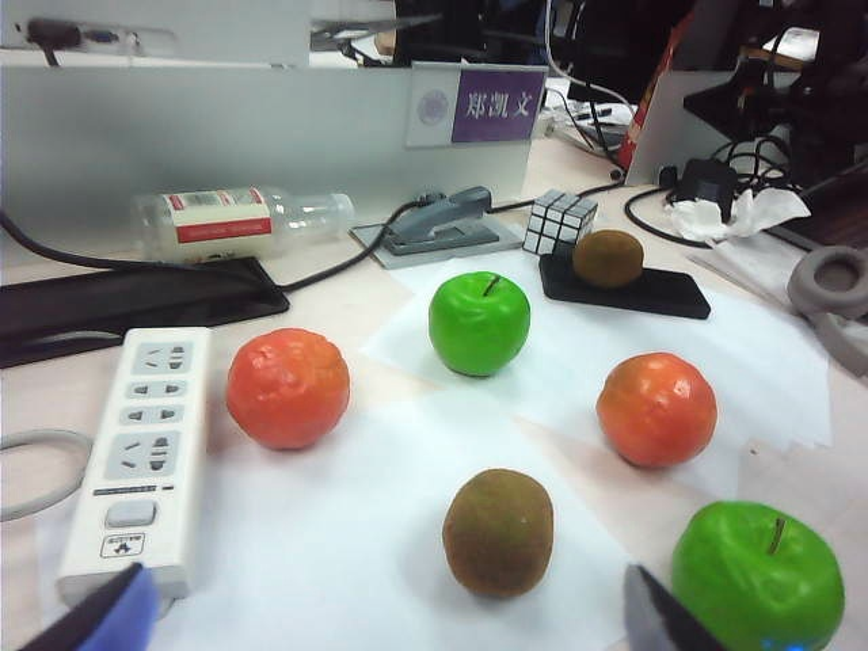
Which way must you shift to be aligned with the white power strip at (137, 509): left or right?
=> Left
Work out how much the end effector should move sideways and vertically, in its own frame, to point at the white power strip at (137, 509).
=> Left 14.4 centimeters / down 14.7 centimeters
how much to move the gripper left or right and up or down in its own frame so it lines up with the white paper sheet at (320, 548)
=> Left 6.2 centimeters / down 19.4 centimeters
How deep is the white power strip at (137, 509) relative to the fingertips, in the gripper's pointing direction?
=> 15.7 centimeters
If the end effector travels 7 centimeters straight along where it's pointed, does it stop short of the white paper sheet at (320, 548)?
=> Yes
